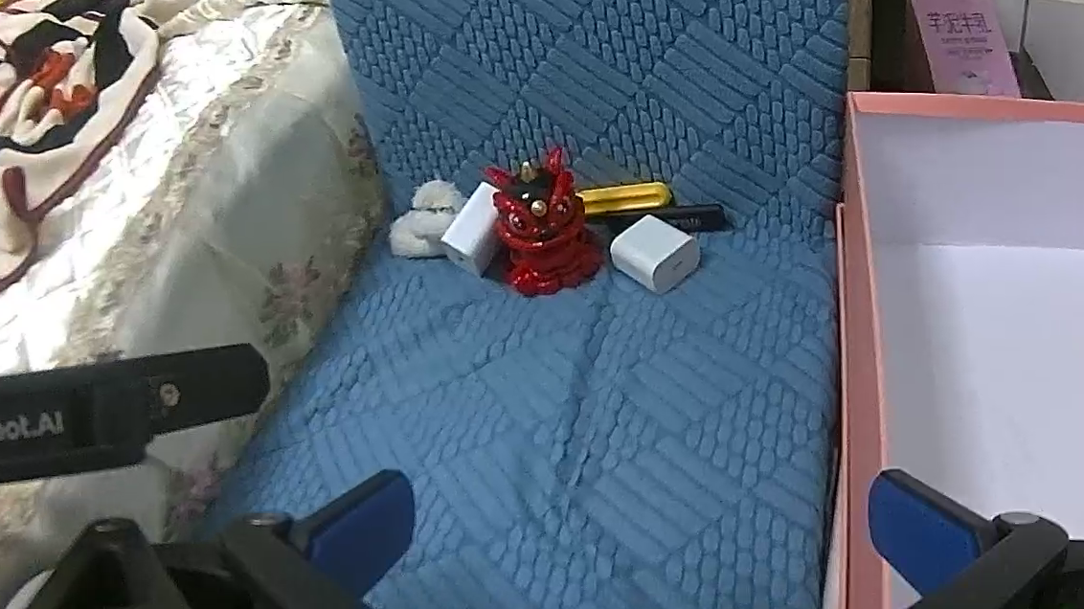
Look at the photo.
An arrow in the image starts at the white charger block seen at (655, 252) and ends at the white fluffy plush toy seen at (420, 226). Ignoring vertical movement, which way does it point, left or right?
left
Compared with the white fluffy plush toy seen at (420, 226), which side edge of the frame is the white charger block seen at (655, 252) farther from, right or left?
left
